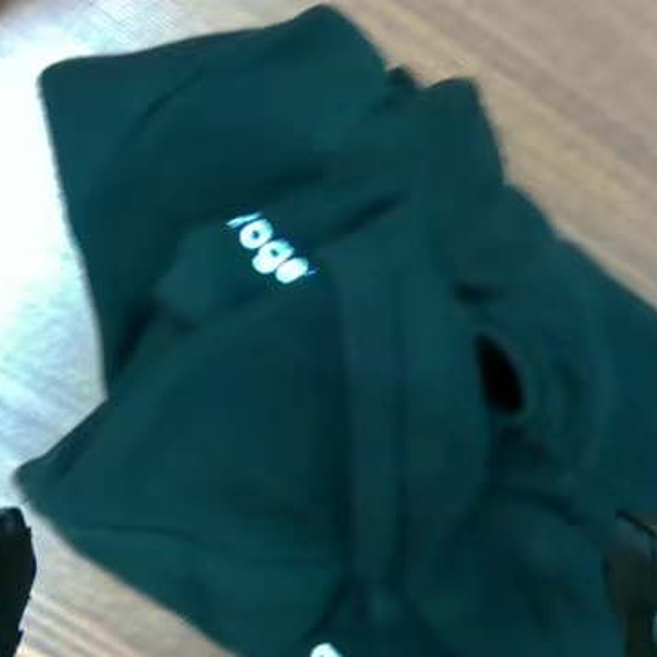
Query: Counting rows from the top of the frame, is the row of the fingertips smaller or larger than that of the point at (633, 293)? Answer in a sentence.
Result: The row number is larger for the fingertips.
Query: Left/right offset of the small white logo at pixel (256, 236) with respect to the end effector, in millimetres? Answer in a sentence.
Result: To be in line with the small white logo at pixel (256, 236), the fingertips should slide 25mm to the left.
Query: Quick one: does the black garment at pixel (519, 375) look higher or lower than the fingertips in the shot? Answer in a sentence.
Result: The black garment at pixel (519, 375) is higher in the shot.
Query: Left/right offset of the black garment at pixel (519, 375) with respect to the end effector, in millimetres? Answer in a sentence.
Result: To be in line with the black garment at pixel (519, 375), the fingertips should slide 75mm to the right.
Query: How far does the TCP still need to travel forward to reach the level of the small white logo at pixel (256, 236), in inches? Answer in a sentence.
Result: The axial distance from the jaws to the small white logo at pixel (256, 236) is 6in.
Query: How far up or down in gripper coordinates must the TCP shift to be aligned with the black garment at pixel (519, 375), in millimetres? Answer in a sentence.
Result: The up/down move of the end effector in its own frame that lines it up with the black garment at pixel (519, 375) is 44mm down.
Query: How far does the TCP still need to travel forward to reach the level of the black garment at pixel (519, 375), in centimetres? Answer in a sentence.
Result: The along-axis distance from the fingertips to the black garment at pixel (519, 375) works out to 13cm.
